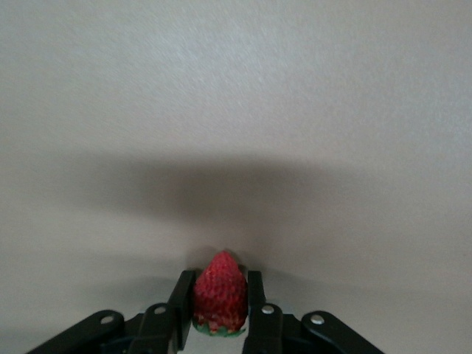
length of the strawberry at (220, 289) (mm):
39
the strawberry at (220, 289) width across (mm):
26
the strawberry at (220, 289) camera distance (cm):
13.6
